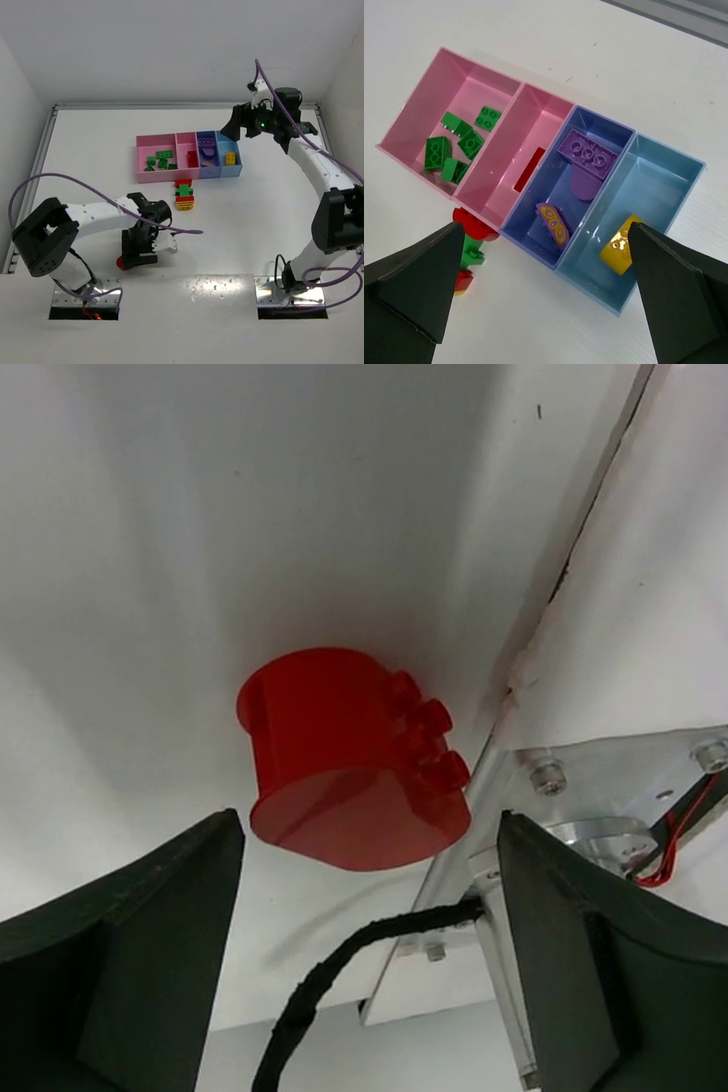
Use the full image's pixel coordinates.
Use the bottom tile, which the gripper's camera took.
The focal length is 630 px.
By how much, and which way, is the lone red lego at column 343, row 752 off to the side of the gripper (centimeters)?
left 0.4 cm
